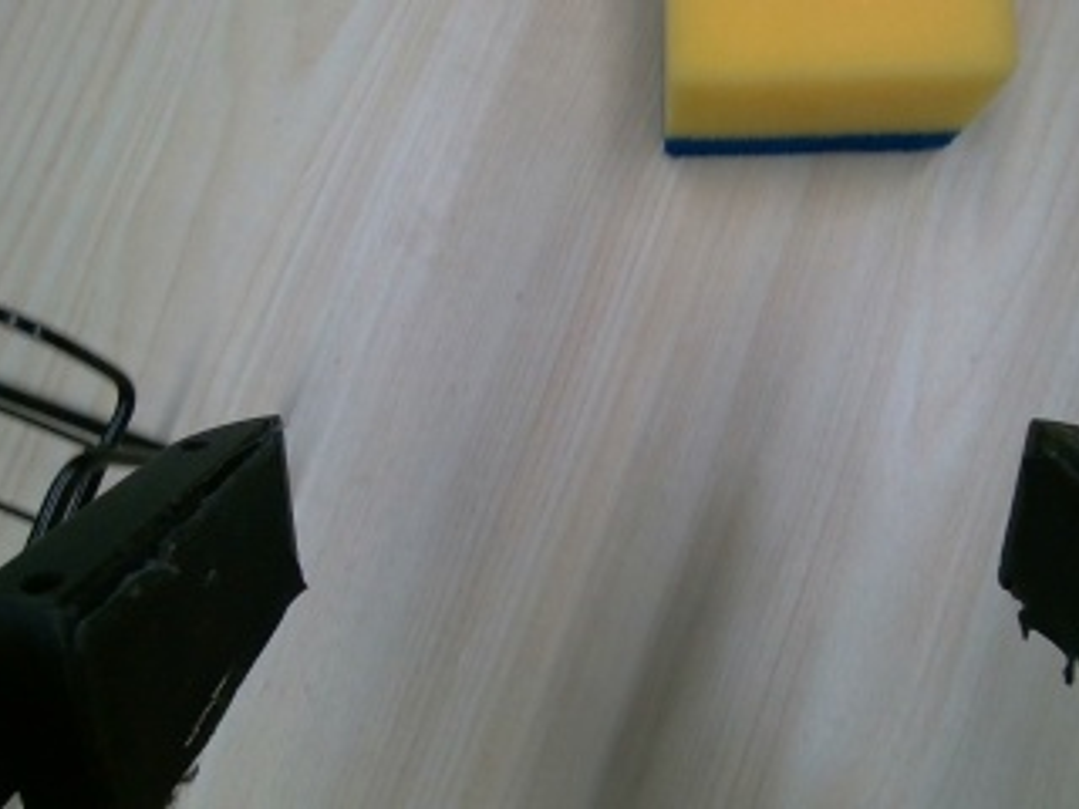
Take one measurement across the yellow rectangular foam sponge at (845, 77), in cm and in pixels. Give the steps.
Physical span ≈ 6.8 cm
Edge pixels: (665, 77), (1006, 77)
Span in the image = 1006 - 665 = 341 px
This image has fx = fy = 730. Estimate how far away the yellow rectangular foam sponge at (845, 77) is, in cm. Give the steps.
Depth = focal length * physical span / span in the image = 730 * 6.8 / 341 = 14.6 cm
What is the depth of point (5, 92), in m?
0.201
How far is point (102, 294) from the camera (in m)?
0.188
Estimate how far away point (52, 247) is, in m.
0.192
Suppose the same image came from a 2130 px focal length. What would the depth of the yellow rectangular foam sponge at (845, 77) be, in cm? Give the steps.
Depth = focal length * physical span / span in the image = 2130 * 6.8 / 341 = 42.5 cm
